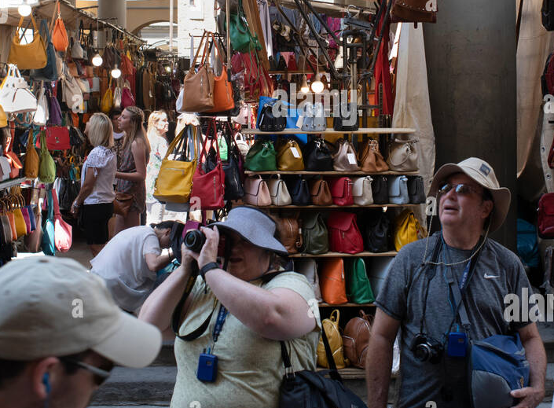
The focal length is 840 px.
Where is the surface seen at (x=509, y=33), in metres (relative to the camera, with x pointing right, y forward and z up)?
(2.10, 7.45, 1.54)

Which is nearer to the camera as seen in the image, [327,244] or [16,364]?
[16,364]

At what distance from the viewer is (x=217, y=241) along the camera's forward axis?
3.15 metres

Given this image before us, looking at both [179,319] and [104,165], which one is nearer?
[179,319]

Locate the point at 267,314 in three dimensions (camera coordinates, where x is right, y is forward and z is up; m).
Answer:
(-0.03, 3.12, -0.40)

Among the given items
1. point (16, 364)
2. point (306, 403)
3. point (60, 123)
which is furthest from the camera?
point (60, 123)

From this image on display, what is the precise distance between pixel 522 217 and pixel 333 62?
4047 millimetres

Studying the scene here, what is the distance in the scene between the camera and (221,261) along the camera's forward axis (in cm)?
333

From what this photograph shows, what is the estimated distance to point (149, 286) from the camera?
16.2ft

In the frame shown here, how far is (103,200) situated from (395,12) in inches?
186

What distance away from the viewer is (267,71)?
1041 centimetres

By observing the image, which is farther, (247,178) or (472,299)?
(247,178)

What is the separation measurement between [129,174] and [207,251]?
6.80 m

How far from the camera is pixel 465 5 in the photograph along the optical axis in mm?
7304

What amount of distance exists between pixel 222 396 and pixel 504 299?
4.21 ft

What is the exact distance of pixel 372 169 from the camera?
724 centimetres

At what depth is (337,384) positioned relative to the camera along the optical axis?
3442 mm

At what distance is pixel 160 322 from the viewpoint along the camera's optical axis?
3.31 metres

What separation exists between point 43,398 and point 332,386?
65.8 inches

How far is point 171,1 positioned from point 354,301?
32210mm

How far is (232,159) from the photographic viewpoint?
23.7 feet

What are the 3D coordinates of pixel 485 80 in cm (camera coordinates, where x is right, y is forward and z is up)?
(186, 740, 110)

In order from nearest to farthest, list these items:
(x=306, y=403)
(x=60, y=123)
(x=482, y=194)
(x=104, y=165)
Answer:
(x=306, y=403)
(x=482, y=194)
(x=104, y=165)
(x=60, y=123)
